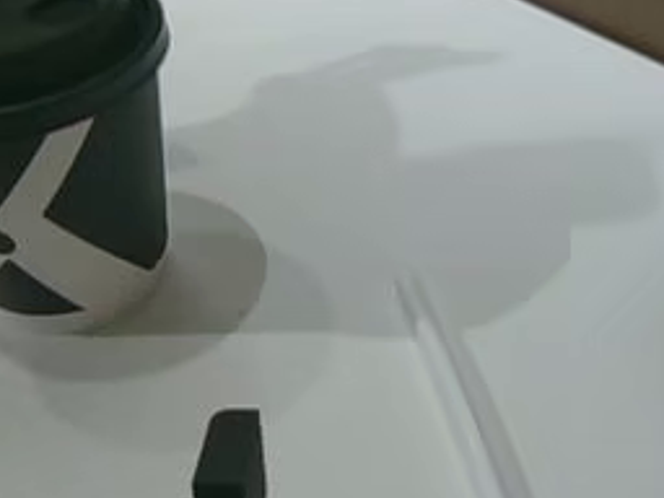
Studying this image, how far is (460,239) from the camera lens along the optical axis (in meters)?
0.362

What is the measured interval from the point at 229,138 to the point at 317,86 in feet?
0.164

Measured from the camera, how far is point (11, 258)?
309mm

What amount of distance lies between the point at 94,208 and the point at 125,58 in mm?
47

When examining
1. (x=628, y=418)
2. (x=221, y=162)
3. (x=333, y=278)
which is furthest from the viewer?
(x=221, y=162)

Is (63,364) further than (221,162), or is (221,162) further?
(221,162)

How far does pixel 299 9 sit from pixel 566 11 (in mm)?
129

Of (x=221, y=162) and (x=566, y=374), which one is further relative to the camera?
(x=221, y=162)

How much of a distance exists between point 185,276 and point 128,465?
3.09 inches

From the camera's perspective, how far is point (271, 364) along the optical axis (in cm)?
32.6

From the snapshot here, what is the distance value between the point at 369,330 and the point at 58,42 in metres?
0.132

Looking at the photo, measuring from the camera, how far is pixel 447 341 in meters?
0.328

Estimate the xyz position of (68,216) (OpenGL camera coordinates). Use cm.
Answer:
(-7.6, 1.0, -30.1)

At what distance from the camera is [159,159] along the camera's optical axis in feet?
1.077

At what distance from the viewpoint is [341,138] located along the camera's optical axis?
41.3cm

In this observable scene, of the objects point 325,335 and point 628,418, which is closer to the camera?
point 628,418

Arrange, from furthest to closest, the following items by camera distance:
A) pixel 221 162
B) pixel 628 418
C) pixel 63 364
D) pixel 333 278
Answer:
pixel 221 162, pixel 333 278, pixel 63 364, pixel 628 418

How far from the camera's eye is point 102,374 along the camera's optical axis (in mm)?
327

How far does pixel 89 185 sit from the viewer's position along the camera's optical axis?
0.974 ft

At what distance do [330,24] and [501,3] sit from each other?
8.4cm

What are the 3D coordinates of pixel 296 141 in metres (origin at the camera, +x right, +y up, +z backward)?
(-0.014, 0.044, -0.413)

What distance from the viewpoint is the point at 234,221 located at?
14.86 inches

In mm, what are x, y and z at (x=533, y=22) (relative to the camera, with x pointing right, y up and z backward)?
(95, 107, -474)
